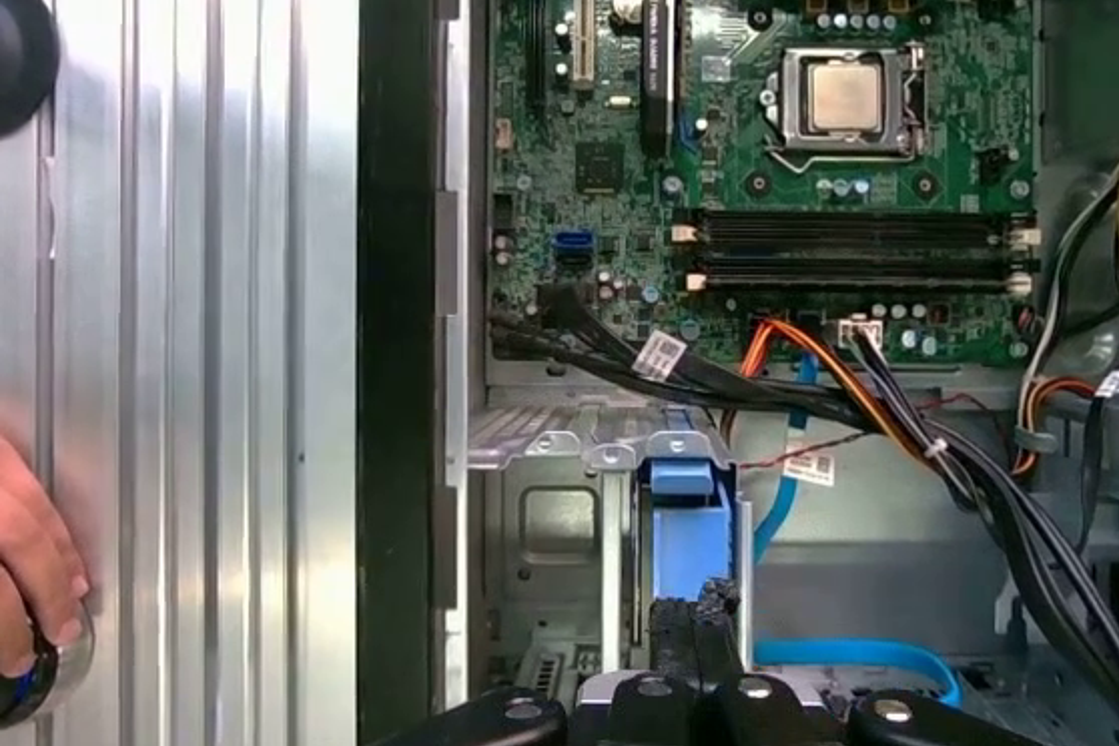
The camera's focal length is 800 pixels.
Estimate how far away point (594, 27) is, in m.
0.344
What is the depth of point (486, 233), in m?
0.348
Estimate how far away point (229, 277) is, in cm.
37.4
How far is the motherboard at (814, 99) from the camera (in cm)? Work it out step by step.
Physical size ≈ 24.3 cm
Opposite edges: (494, 99), (1033, 99)
Size in the image = 1033 − 494 = 539 px
Depth = focal length × physical size ÷ size in the image = 800 × 24.3 ÷ 539 = 36.1 cm
